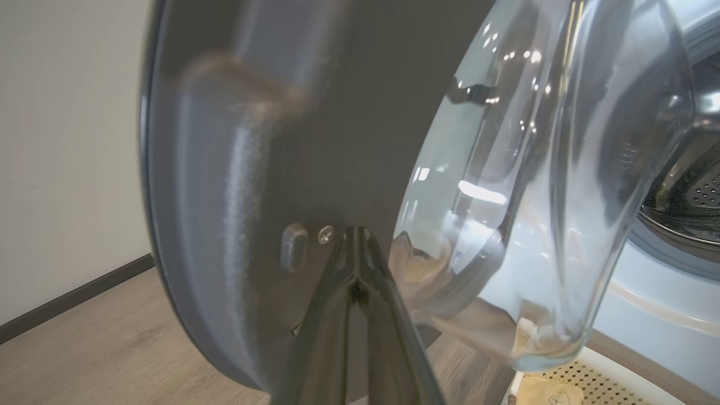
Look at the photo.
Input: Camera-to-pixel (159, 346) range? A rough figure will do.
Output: 59 cm.
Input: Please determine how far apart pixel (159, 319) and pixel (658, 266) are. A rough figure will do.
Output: 97 cm.
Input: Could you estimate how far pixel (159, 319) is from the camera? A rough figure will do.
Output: 65 cm.
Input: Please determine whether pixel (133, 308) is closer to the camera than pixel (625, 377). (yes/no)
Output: No.
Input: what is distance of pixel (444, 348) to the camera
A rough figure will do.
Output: 59 cm.
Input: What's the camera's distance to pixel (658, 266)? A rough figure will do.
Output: 38 cm.
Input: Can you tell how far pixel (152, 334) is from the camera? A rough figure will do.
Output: 61 cm.
